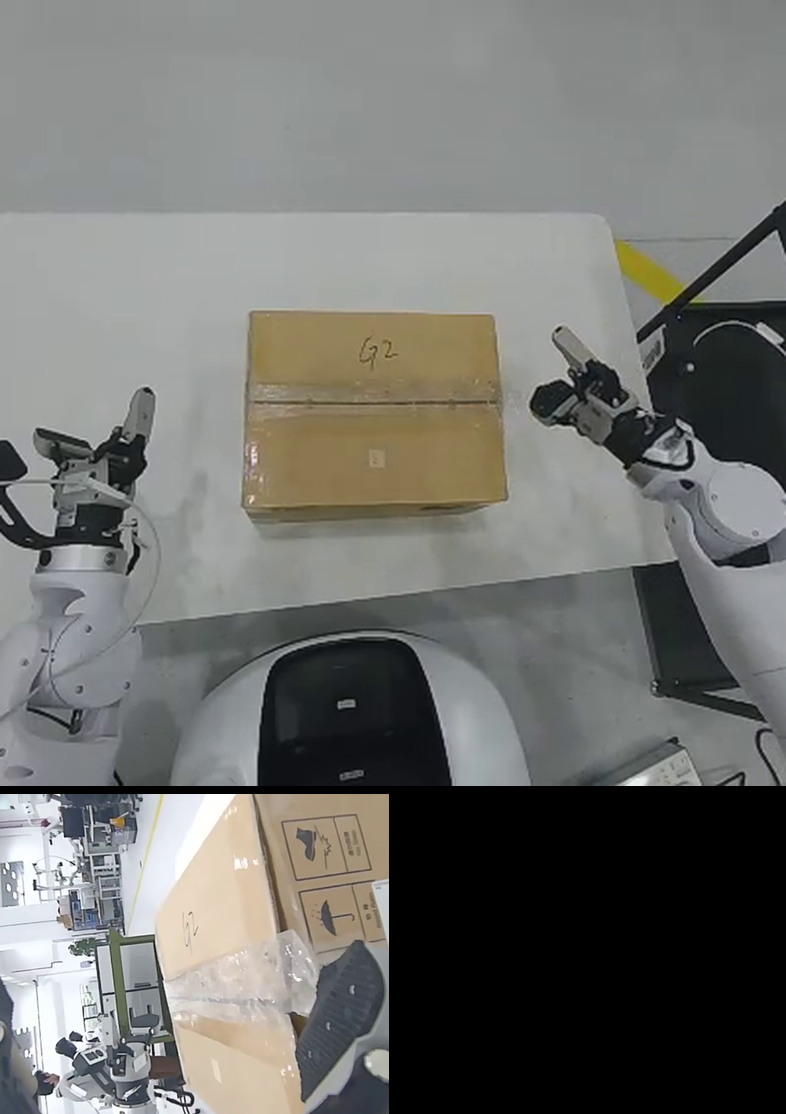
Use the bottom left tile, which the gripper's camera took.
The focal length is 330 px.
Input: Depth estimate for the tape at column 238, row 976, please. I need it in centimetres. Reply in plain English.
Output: The z-distance from the camera to the tape at column 238, row 976 is 22.3 cm.
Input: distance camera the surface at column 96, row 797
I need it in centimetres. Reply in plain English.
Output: The camera sees the surface at column 96, row 797 at a depth of 432.4 cm.
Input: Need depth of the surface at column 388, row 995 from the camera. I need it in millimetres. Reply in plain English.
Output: From where the picture was taken, the surface at column 388, row 995 is about 76 mm away.
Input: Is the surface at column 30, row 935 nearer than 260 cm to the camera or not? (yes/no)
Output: No.
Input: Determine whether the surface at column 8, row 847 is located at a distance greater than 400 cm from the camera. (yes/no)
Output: Yes.
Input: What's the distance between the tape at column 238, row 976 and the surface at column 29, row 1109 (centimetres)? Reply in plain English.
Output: Straight-line distance, the tape at column 238, row 976 to the surface at column 29, row 1109: 16.7 cm.
